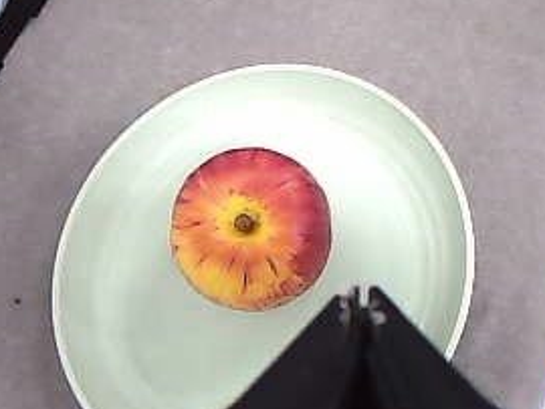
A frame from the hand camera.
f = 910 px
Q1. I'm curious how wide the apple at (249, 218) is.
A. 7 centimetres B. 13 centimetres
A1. A

